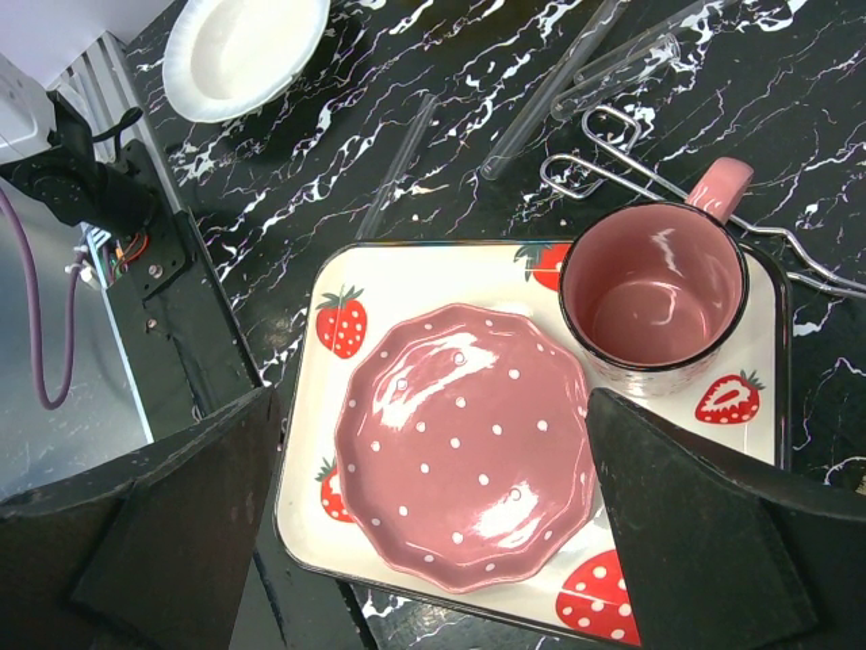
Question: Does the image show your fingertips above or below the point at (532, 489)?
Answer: Above

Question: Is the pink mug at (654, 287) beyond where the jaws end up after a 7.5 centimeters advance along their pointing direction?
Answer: Yes

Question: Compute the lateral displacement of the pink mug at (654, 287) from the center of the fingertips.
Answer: Right: 0.149 meters

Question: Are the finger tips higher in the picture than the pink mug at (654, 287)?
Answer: No

